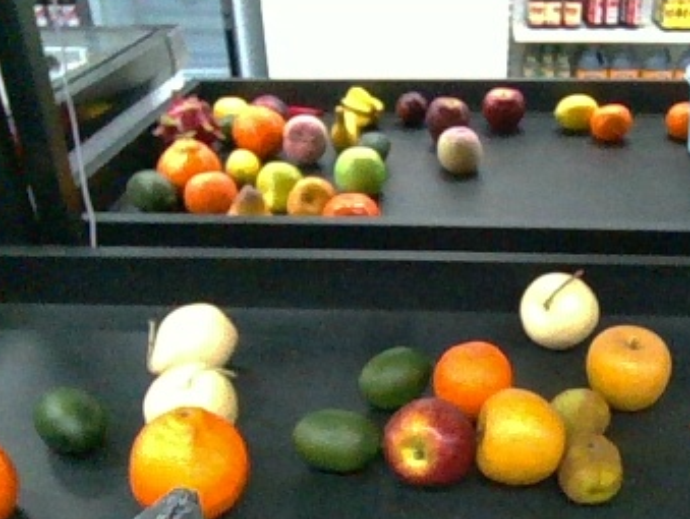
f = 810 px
Question: Can you see whether the spot at pixel [174, 112] or the spot at pixel [233, 434] is farther from the camera? Answer in a sentence.
Answer: Looking at the spot at pixel [174, 112] and the spot at pixel [233, 434], the one further back is the spot at pixel [174, 112].

Question: Compute the depth of the spot at pixel [257, 385] in camera coordinates. Roughly is fine. Answer in a sentence.
Answer: Along the camera's viewing axis, the spot at pixel [257, 385] is 87 cm out.

Question: Where in the image do you see a red apple, and how far from the camera (in cm)? Not visible? Then just say 'n/a'.
Answer: [430, 440], 68 cm

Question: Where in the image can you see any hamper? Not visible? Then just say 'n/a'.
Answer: n/a

